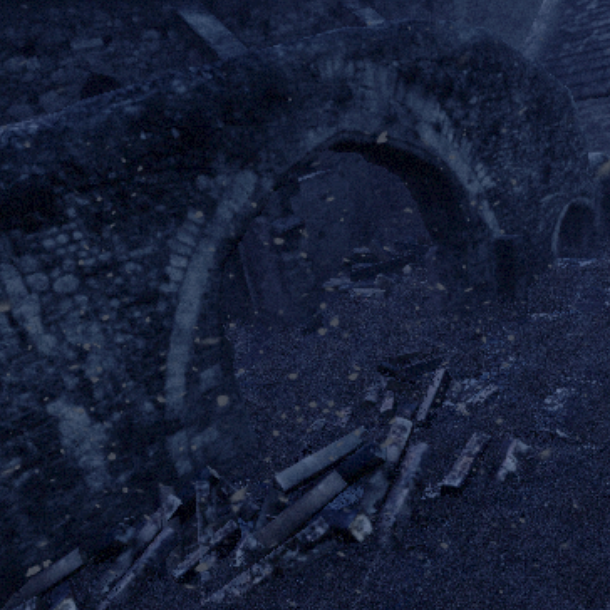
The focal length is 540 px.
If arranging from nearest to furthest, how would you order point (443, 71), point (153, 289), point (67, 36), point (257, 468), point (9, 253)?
point (9, 253) → point (153, 289) → point (257, 468) → point (443, 71) → point (67, 36)

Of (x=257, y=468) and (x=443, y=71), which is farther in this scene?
(x=443, y=71)

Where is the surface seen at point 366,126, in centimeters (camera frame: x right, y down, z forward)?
(74, -225, 700)

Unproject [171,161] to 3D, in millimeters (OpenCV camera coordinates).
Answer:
(-1382, -1457, 5467)

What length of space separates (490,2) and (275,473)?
16.2 metres

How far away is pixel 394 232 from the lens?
1364 centimetres

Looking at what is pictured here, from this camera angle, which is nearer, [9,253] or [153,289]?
[9,253]

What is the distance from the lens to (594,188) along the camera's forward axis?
423 inches

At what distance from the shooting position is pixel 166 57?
960 cm

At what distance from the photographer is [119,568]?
5239mm

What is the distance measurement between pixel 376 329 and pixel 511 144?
3.62 meters

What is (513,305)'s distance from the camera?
30.4 feet

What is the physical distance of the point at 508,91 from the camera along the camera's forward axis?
28.4 feet

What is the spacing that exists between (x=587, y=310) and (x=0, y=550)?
9.08 m

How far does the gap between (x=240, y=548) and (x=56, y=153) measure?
162 inches

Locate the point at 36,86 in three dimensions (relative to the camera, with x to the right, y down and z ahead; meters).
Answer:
(-4.20, -3.39, 8.17)

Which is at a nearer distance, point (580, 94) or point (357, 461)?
point (357, 461)

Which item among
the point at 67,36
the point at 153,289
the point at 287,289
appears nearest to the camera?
the point at 153,289

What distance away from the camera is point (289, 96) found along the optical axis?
621cm

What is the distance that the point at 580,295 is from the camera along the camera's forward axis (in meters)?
9.49

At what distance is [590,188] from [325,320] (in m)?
5.55

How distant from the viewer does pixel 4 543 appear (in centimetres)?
490

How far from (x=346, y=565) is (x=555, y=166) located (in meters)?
7.91
